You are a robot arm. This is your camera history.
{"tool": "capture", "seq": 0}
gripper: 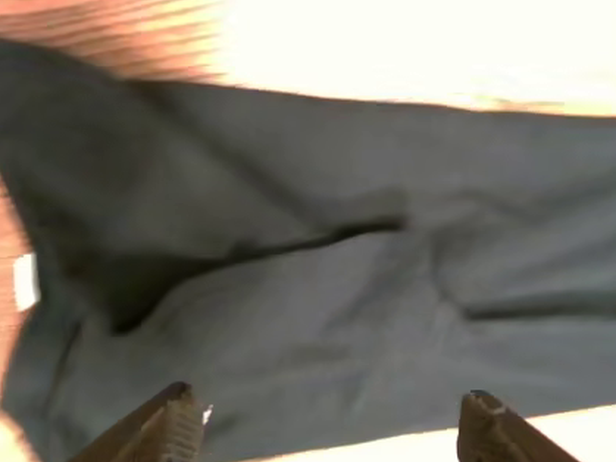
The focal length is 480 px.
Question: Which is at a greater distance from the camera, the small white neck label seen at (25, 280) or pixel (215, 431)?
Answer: pixel (215, 431)

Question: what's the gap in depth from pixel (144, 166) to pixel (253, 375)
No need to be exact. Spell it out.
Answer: five centimetres

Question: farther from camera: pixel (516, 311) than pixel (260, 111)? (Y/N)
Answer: Y

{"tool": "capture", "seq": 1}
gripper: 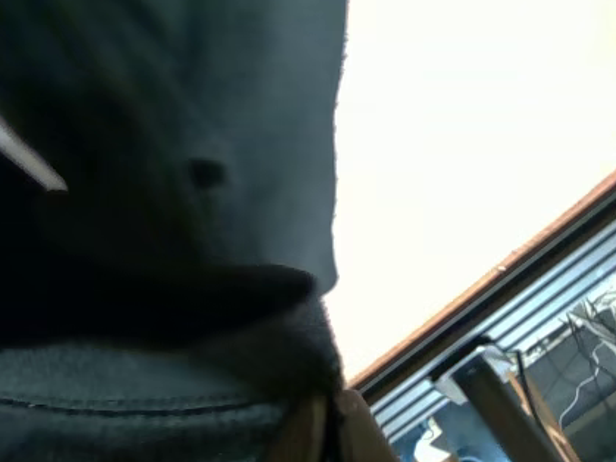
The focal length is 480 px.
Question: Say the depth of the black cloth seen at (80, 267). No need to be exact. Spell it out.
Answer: fifteen centimetres

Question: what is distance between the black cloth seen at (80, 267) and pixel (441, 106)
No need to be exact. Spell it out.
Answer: fifteen centimetres

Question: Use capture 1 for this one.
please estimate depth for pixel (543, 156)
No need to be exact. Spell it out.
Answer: twenty-three centimetres

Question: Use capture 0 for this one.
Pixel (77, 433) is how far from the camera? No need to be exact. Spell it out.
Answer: twenty-eight centimetres

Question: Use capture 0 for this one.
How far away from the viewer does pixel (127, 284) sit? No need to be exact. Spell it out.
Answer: twenty-five centimetres

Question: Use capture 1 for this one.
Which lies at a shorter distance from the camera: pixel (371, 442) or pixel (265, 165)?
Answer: pixel (371, 442)

